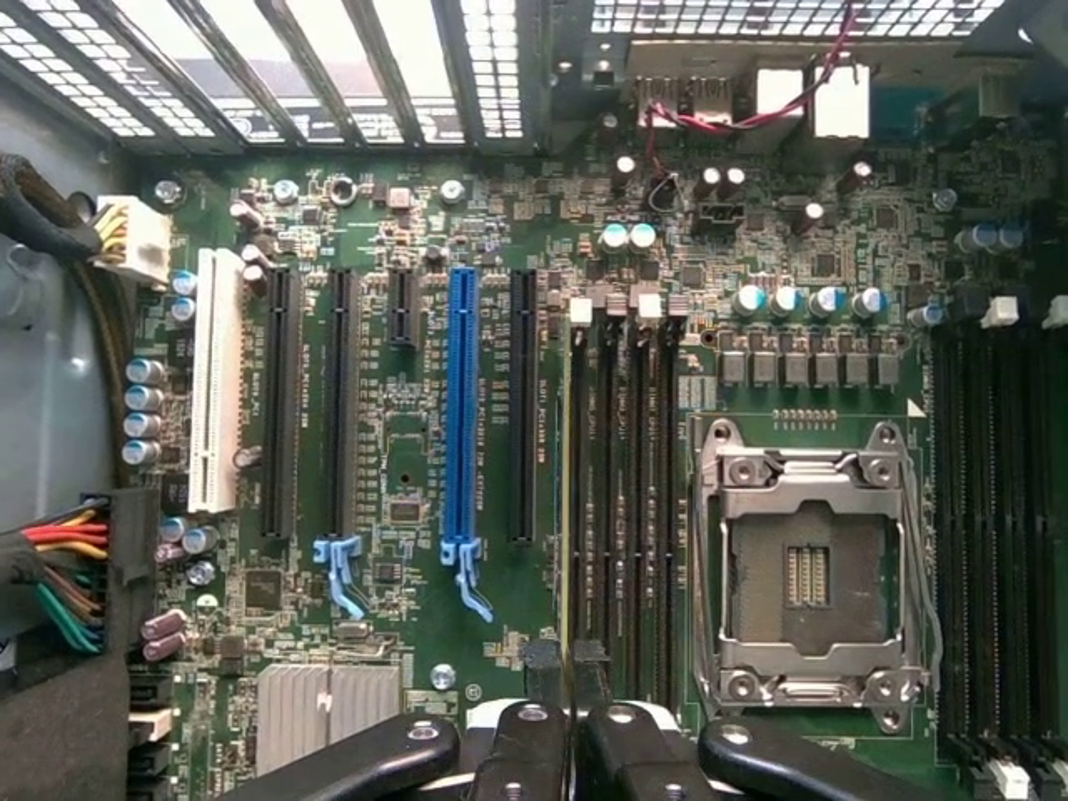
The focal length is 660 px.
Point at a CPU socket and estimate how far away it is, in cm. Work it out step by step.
Pixel: (806, 554)
Endpoints: (809, 706), (814, 449)
Apparent size = sqrt((814 - 809)**2 + (706 - 449)**2) = 257 px
Real size ~ 8.4 cm
Depth = focal length * real size / apparent size = 660 * 8.4 / 257 = 21.6 cm
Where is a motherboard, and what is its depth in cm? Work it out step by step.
Pixel: (476, 409)
Endpoints: (139, 465), (947, 463)
Apparent size = sqrt((947 - 139)**2 + (465 - 463)**2) = 808 px
Real size ~ 27.6 cm
Depth = focal length * real size / apparent size = 660 * 27.6 / 808 = 22.5 cm
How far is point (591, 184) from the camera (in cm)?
22.8
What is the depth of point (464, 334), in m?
0.22
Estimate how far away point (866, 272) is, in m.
0.23
